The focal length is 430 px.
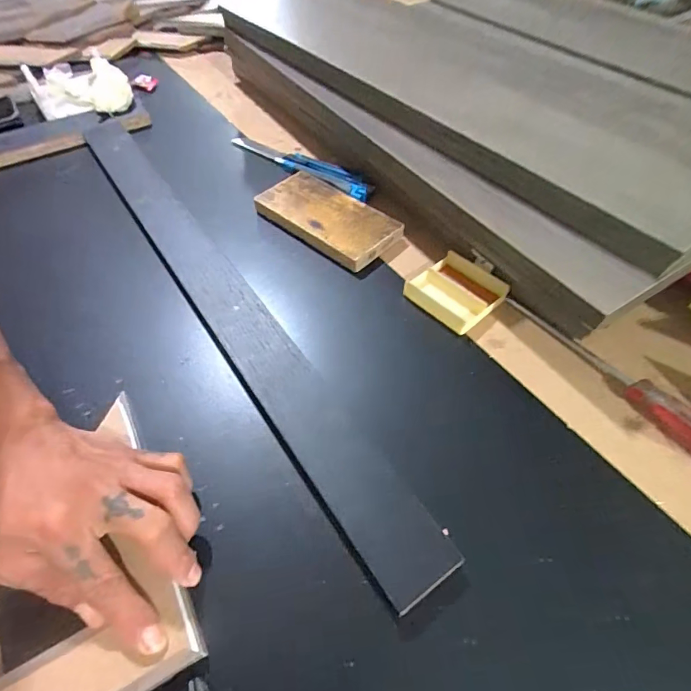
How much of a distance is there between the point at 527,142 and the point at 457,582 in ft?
1.12

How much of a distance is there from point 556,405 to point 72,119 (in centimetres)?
67.4

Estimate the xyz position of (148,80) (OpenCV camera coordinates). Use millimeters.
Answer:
(-304, -410, 667)

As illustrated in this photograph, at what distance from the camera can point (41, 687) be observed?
0.751 feet

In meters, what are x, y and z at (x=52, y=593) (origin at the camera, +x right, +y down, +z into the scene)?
(-0.165, 0.139, 0.243)

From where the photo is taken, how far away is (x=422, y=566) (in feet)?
0.85

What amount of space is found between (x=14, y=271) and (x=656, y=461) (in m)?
0.60

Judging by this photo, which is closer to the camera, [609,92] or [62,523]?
[62,523]

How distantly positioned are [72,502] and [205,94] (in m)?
0.64

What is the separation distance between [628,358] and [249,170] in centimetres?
46.7

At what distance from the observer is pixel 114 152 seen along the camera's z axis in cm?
54.0

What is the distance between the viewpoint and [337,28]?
0.65 meters

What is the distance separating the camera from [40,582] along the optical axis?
243mm

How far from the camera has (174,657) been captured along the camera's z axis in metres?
0.24

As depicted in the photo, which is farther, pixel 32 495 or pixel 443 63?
pixel 443 63

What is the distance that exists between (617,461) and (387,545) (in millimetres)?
180

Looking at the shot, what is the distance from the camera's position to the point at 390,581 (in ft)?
0.83

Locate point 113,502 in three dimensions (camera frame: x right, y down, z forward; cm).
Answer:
(-13.1, 8.8, 24.3)

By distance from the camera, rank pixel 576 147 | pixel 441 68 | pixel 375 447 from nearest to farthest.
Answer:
pixel 375 447, pixel 576 147, pixel 441 68

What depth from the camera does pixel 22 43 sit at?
70.0cm

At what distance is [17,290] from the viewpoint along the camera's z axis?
431 mm

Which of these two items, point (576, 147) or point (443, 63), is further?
point (443, 63)

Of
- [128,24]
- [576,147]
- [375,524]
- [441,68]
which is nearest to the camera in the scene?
[375,524]
